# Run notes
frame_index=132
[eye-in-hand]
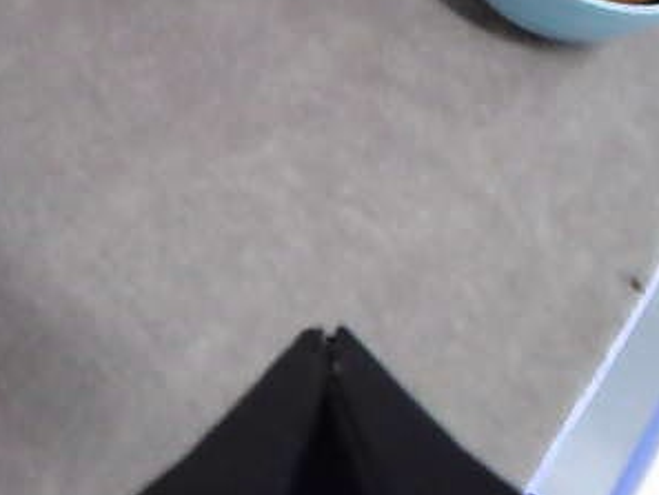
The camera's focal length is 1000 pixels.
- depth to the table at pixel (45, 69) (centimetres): 36
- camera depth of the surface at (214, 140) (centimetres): 37
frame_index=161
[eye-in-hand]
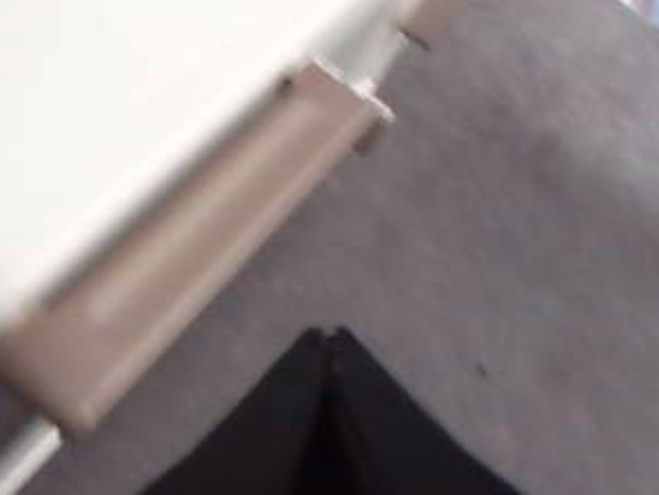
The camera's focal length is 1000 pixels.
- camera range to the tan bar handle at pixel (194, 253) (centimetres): 25
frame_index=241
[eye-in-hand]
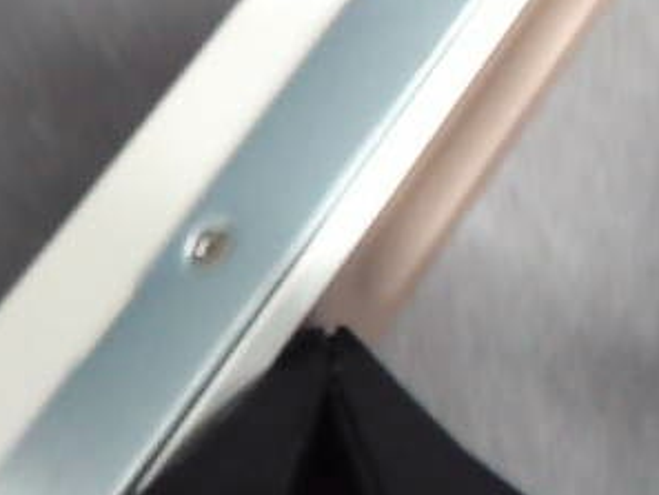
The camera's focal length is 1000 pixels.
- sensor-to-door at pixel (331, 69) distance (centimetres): 14
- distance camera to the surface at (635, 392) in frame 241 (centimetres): 22
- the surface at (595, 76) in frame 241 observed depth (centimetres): 24
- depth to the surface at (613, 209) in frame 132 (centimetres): 40
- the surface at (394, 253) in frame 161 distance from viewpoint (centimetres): 53
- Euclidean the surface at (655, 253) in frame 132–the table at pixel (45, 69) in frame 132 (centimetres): 24
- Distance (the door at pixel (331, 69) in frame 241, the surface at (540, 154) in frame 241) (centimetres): 11
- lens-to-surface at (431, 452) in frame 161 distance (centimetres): 10
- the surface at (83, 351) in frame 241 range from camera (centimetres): 13
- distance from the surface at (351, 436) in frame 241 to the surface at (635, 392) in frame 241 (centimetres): 13
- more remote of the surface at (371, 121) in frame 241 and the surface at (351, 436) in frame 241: surface at (371, 121) in frame 241
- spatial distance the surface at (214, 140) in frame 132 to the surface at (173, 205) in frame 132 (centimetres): 3
